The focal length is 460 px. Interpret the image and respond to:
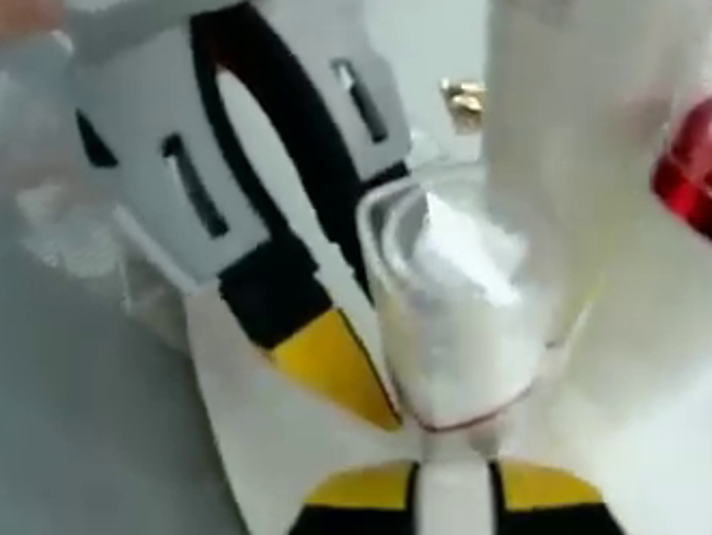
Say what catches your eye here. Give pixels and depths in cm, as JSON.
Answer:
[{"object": "tube", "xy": [605, 22], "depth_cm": 6.3}]

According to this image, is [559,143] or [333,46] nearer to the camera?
[559,143]

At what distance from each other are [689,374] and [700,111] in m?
0.06

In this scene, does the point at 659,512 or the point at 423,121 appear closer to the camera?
the point at 659,512

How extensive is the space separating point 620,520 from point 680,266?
116 mm

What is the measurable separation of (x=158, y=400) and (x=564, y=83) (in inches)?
8.14

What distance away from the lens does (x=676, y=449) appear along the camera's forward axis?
134mm

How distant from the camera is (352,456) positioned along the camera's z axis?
16.3 centimetres

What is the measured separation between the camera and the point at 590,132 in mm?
80

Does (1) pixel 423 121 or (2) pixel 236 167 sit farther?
(1) pixel 423 121

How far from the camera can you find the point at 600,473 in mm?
138

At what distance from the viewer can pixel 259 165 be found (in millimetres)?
288

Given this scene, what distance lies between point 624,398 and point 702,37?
93mm

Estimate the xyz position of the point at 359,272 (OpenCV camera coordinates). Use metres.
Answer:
(0.001, 0.002, 0.137)

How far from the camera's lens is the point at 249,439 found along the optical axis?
0.576 ft

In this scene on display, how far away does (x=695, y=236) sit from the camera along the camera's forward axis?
6.0 centimetres

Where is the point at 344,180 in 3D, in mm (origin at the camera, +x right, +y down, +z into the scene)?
(-4, -24, 125)

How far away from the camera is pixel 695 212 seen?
2.25 inches
